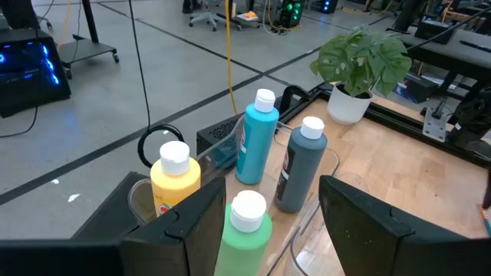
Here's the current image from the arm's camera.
How broad is the white cap at [249, 202]? Give it in cm.
The span of the white cap at [249, 202] from edge to edge is 3 centimetres.
What's the camera depth reading for the white cap at [249, 202]? Give it in cm.
From the look of it, the white cap at [249, 202] is 20 centimetres from the camera.
